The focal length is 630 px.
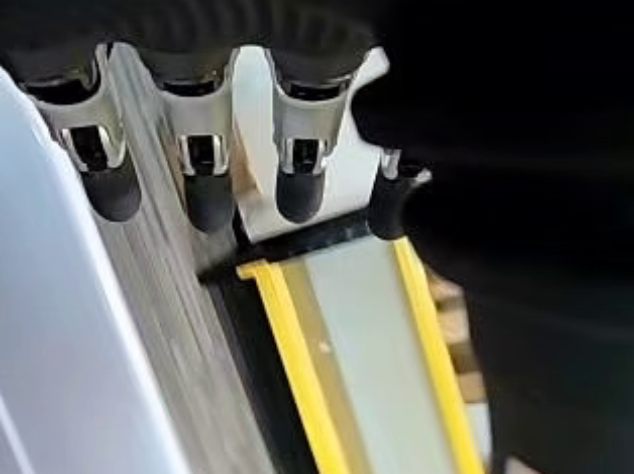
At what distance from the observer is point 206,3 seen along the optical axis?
0.249 ft

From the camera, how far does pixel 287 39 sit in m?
0.084

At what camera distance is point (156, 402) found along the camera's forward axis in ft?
0.746

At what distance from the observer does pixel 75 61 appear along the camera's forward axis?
97 mm

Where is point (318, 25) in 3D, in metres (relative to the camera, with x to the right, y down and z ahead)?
(0.000, -0.024, 0.081)

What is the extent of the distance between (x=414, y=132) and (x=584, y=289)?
0.069 feet

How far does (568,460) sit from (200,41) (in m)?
0.064

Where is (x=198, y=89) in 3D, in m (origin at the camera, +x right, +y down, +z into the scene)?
(-0.024, -0.029, 0.134)

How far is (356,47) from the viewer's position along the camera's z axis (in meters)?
0.092

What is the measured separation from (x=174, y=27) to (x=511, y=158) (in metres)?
0.046

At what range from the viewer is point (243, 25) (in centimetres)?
8.1

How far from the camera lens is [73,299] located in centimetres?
21.9

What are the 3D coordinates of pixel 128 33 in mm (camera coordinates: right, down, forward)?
(-24, -25, 84)

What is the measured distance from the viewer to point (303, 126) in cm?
14.8

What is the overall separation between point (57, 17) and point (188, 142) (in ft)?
0.230

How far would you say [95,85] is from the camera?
12.0 centimetres
